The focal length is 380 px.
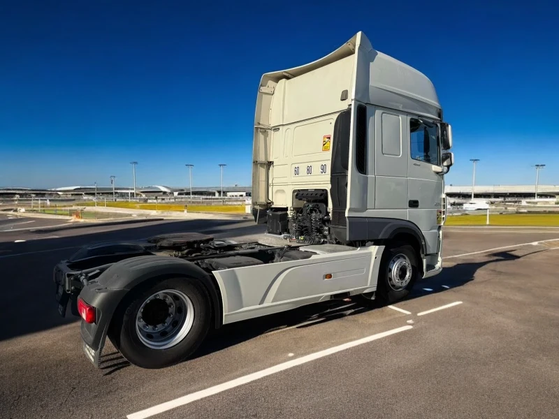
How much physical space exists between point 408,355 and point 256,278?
1.83 m

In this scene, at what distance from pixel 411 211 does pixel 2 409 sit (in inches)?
218

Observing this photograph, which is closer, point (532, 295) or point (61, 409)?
point (61, 409)

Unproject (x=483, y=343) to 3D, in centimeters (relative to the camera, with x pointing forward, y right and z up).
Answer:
(440, 238, -157)

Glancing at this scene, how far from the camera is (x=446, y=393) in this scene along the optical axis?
3.27 meters

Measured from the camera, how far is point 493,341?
448cm

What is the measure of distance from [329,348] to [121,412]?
2.19m

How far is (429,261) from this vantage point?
6609 millimetres

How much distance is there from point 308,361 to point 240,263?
1.27m

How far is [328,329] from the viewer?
485 centimetres

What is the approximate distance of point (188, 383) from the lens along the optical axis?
11.2 feet

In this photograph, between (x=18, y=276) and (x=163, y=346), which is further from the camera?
(x=18, y=276)

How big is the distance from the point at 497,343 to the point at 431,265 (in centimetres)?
228

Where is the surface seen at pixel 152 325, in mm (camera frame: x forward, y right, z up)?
(3822, -1288, -1175)

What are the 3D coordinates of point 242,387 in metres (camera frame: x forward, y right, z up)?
(3.34, -0.33, -1.58)

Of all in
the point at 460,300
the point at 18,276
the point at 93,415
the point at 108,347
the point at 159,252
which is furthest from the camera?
the point at 18,276

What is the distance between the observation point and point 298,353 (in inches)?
161

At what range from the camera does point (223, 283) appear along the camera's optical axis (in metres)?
3.94

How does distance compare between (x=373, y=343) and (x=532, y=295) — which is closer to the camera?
(x=373, y=343)

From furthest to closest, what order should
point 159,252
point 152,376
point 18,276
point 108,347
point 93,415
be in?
1. point 18,276
2. point 159,252
3. point 108,347
4. point 152,376
5. point 93,415

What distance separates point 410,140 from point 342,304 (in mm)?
2833

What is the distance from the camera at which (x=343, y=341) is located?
4434 mm

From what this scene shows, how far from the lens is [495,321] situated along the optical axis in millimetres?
5238
